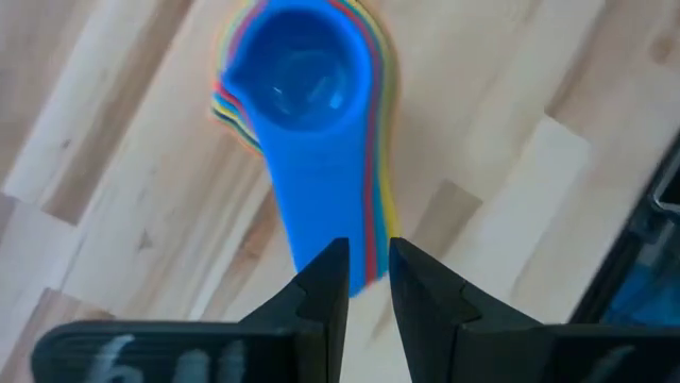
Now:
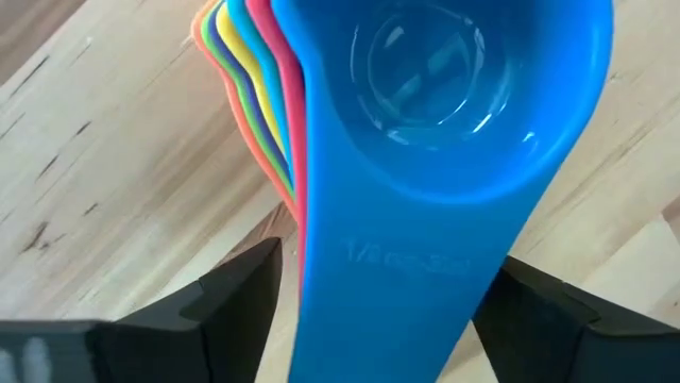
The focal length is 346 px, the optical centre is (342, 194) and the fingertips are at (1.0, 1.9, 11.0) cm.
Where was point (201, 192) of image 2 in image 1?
[225, 187]
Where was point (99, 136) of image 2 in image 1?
[162, 172]
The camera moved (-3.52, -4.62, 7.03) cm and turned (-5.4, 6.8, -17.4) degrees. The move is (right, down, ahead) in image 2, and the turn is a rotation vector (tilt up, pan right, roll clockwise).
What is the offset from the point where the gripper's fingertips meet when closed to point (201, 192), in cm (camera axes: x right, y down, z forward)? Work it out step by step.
Same point in image 1: (225, 187)
Lens distortion: small
Without the rotation = (225, 187) rotated by (5.4, -6.8, 17.4) degrees = (189, 110)
Parallax in y = 110 - 192 = -82 px
Pixels from centre = 110 - 194 = -84 px
Depth = (focal length × move down - pixels from centre × move ahead) / parallax = (346 × (-4.62) - (-84) × 7.03) / (-82) = (-1598.52 - (-590.52)) / (-82) = -1008 / (-82) = 12.3 cm
Right of the camera = (x - centre x) × depth / focal length = (201 - 342) × 12.3 / 346 = -5.0 cm
Down from the camera = (y - centre y) × depth / focal length = (192 - 194) × 12.3 / 346 = -0.1 cm
From the fingertips = (right, down, depth) - fingertips = (-5.0, -0.1, 12.3) - (1.0, 1.9, 11.0) = (-6.0, -2.0, 1.3) cm
Between the fingers? no
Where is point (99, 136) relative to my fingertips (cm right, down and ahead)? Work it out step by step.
Same point in image 1: (162, 172)
Lens distortion: small
Without the rotation = (162, 172) rotated by (5.4, -6.8, 17.4) degrees = (124, 72)
Parallax in y = 72 - 136 = -64 px
Pixels from centre = 72 - 194 = -122 px
Depth = (focal length × move down - pixels from centre × move ahead) / parallax = (346 × (-4.62) - (-122) × 7.03) / (-64) = (-1598.52 - (-857.66)) / (-64) = -740.86 / (-64) = 11.6 cm
Right of the camera ≈ -8.3 cm
Down from the camera ≈ -2.0 cm
From the fingertips = (right, down, depth) - fingertips = (-8.3, -2.0, 11.6) - (1.0, 1.9, 11.0) = (-9.3, -3.9, 0.6) cm
Between the fingers? no
